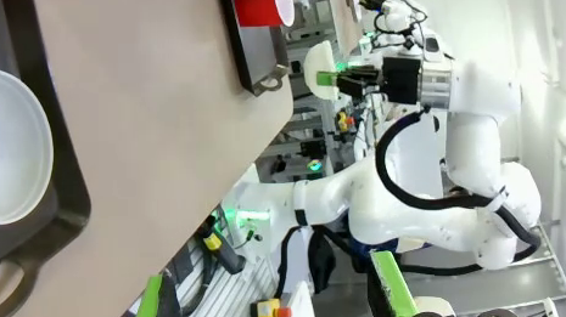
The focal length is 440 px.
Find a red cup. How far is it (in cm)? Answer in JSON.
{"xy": [267, 5], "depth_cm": 92.6}
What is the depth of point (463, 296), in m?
3.30
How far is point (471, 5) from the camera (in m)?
4.28
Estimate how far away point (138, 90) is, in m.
0.65
